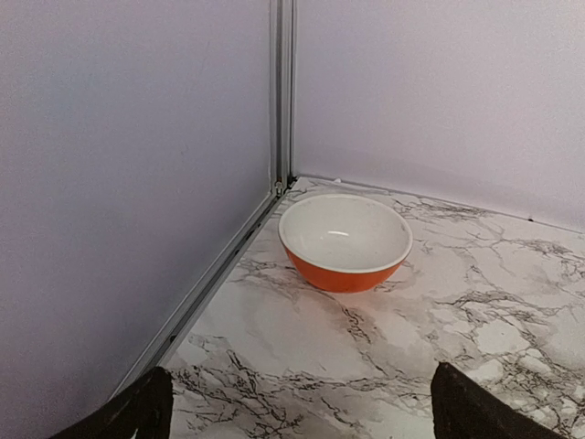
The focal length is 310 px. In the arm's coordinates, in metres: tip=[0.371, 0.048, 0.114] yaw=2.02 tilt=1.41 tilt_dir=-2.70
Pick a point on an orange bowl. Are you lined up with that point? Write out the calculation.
Orange bowl: pixel (345, 242)
Where the gripper would land if lowered vertically: below the image
Offset right in the image ≈ 0.047 m
Offset up in the image ≈ 0.195 m
Image right, in the arm's axes = (cos(yaw), sin(yaw)) = (cos(2.02), sin(2.02)) = (-0.434, 0.901)
Image up, in the arm's axes = (-sin(yaw), cos(yaw)) = (-0.901, -0.434)
Move = offset right × image right + offset up × image up = 0.047 × (-0.434, 0.901) + 0.195 × (-0.901, -0.434) = (-0.196, -0.042) m
New position = tip + move = (0.371, 0.048) + (-0.196, -0.042) = (0.175, 0.006) m
Distance to move = √((-0.196)² + (-0.042)²) = 0.200 m
Lined up (within 0.02 m)? 0.200 ≥ 0.02, so no
